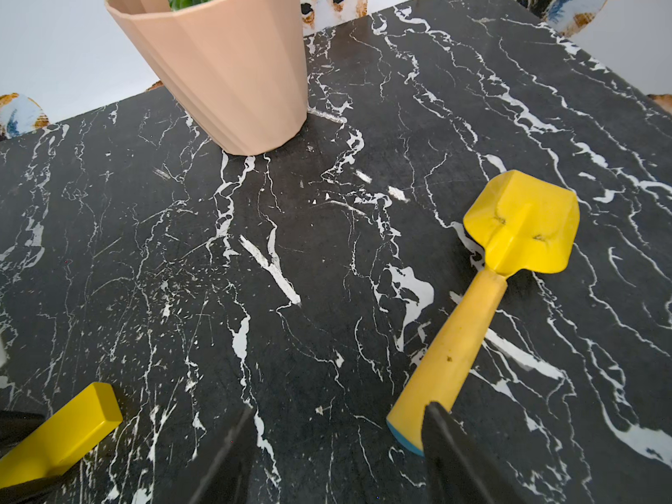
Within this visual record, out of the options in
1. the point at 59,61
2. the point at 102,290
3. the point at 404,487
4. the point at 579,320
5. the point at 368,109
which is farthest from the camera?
the point at 59,61

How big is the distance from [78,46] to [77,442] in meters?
0.410

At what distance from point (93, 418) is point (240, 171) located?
0.206 m

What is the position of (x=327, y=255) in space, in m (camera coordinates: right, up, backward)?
(-0.007, -0.002, -0.221)

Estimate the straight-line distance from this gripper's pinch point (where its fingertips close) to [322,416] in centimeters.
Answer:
8.8

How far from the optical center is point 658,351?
16.0cm

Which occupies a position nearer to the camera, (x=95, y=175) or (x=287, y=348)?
(x=287, y=348)

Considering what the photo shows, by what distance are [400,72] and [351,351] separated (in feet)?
0.925

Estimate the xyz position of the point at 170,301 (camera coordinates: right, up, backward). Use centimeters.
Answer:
(-13.0, -3.6, -22.3)

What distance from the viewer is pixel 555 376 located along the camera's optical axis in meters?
0.162

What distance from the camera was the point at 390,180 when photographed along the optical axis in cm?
24.5

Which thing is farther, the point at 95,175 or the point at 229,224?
the point at 95,175

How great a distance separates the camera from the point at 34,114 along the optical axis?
0.380 meters

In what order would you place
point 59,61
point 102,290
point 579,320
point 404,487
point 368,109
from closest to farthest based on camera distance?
point 404,487 → point 579,320 → point 102,290 → point 368,109 → point 59,61

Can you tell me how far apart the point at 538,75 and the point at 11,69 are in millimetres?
594

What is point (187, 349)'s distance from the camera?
204 mm

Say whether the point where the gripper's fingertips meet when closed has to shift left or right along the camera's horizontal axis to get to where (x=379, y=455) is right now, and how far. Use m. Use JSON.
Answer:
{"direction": "right", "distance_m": 0.022}

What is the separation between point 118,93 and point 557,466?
0.565 m

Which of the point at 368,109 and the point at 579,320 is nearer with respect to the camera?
the point at 579,320

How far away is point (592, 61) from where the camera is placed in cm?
27.5

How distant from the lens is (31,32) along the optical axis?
0.326 m

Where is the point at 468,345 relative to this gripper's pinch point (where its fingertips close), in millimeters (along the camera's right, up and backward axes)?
(70, 4, -57)

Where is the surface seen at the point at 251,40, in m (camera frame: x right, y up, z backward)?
(-0.057, 0.135, -0.195)

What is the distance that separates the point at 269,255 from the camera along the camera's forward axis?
0.229m

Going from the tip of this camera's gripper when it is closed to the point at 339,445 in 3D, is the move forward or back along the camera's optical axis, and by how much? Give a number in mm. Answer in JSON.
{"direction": "forward", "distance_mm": 68}

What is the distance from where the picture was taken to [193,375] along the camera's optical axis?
195 millimetres

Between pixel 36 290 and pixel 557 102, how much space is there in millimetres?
491
